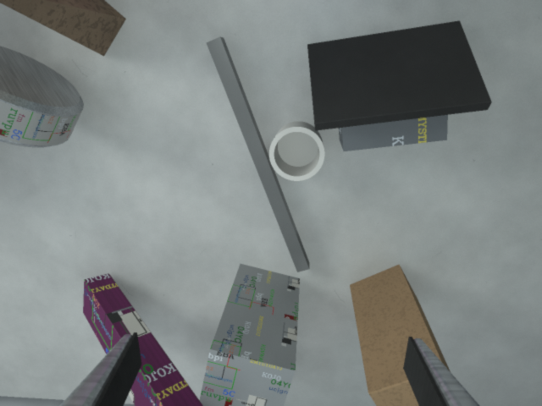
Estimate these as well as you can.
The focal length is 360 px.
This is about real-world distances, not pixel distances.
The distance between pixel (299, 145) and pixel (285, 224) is 6.8 centimeters.
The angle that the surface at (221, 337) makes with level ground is 90 deg.
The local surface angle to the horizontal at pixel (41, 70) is 90 deg.
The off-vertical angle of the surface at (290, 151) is 90 deg.
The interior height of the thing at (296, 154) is 2.6 centimeters.
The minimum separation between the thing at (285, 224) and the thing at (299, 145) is 0.6 centimeters.
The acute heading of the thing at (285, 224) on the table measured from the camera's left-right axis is 69 deg.
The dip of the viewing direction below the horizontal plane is 68 deg.
